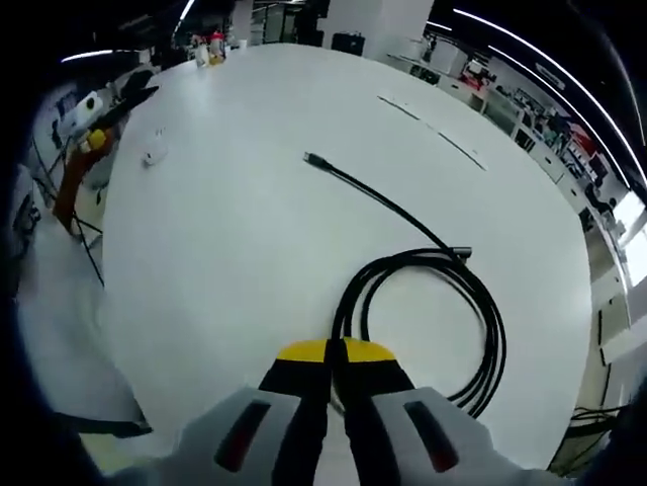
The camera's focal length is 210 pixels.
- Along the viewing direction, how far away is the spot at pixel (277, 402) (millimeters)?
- 53 millimetres
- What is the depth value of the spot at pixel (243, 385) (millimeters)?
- 111 millimetres
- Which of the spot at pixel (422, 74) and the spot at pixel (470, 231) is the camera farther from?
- the spot at pixel (422, 74)
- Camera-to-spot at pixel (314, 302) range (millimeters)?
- 152 millimetres
